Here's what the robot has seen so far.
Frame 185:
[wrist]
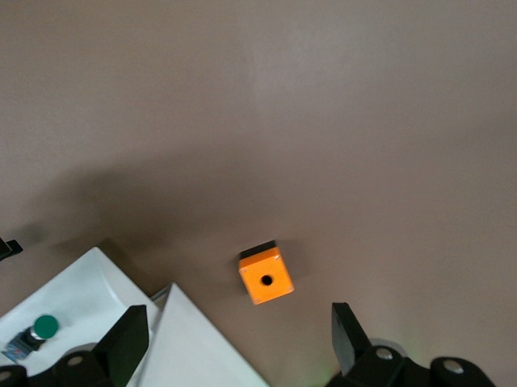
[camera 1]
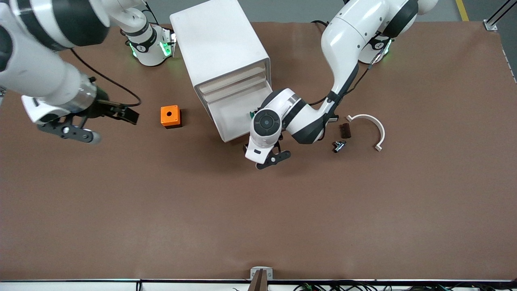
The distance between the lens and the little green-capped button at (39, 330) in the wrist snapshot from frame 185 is 48.2 cm.
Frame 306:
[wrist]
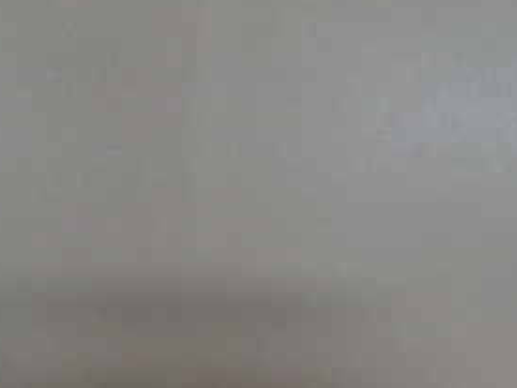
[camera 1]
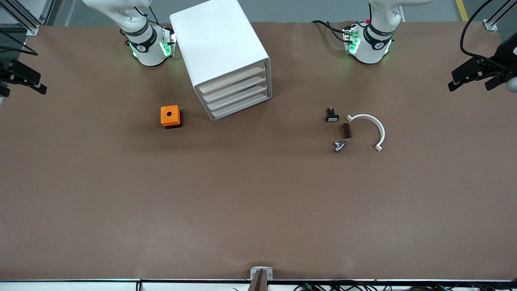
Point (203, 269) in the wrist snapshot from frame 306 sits 64.5 cm from the camera.
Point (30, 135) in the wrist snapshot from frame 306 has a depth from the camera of 66.4 cm.
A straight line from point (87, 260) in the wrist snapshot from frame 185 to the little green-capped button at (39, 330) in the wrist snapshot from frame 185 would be 13.0 cm long.
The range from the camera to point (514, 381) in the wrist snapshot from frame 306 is 60.8 cm.
